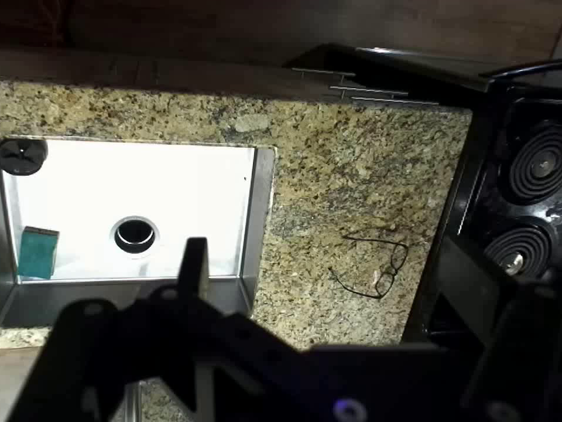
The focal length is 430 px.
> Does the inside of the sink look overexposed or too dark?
Overexposed.
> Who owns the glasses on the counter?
Can't tell from the photo.
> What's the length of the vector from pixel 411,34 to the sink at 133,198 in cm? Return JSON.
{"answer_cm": 125.9}
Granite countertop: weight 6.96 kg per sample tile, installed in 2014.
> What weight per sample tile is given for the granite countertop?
6.96 kg
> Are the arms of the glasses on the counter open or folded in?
The arms of the glasses are open.
